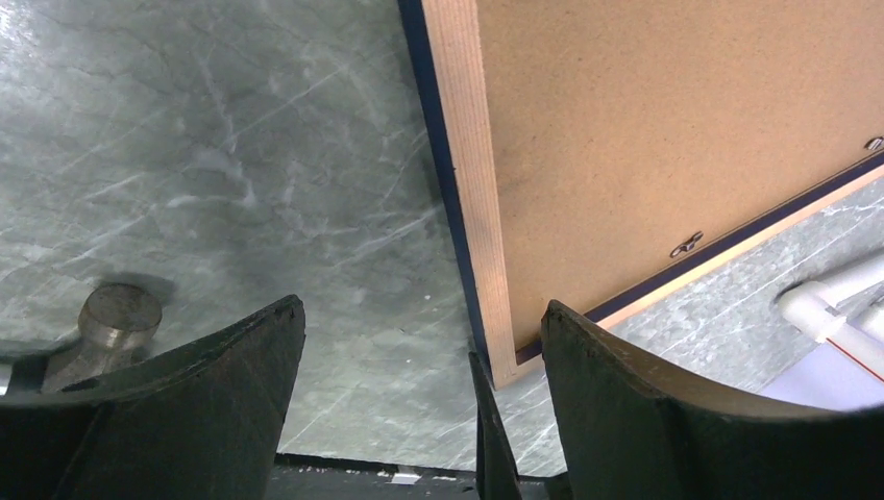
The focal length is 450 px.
What advance is still needed to bring the fingertips level with the small metal clip at (686, 247)?
[A] 5.8 cm
[B] 3.6 cm
[C] 9.2 cm
[C] 9.2 cm
how far left or right do the fingers have to go to be in line with the small metal clip at (686, 247)
[A] 15.2 cm to the right
[B] 15.2 cm to the left
[A] 15.2 cm to the right
